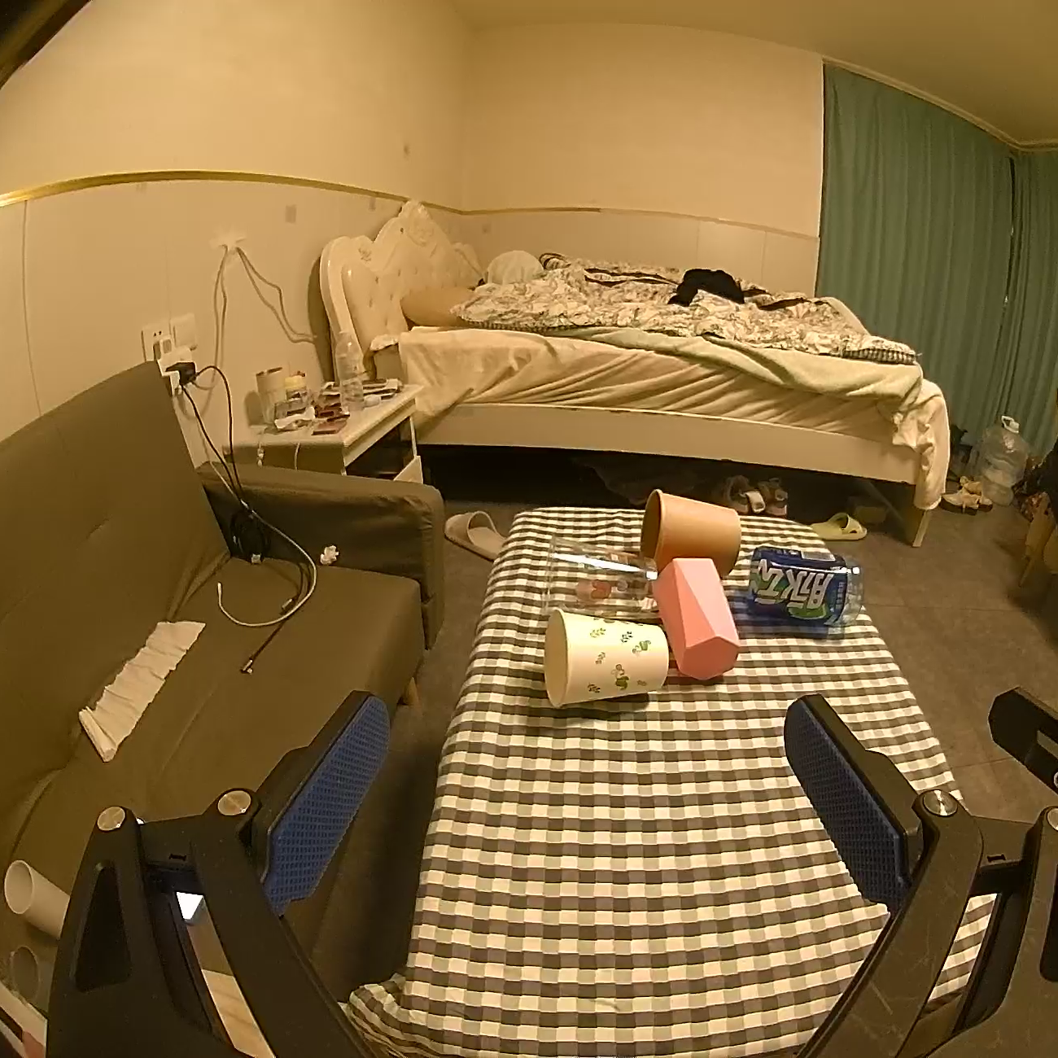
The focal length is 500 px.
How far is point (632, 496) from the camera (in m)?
1.79
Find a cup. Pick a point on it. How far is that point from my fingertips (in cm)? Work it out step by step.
Where the fingertips would meet: pixel (584, 688), depth ≈ 13.1 cm
Cup: pixel (596, 659), depth ≈ 33.9 cm
Forward = object depth - fingertip depth = 33.9 - 13.1 = 20.8 cm
Right of the fingertips ≈ 0.8 cm
Down from the fingertips ≈ 3.5 cm
Straight-line distance = sqrt(forward^2 + right^2 + down^2) = sqrt(20.8^2 + 0.8^2 + 3.5^2) = 21.1 cm
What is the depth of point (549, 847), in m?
0.27
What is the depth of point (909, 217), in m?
2.08
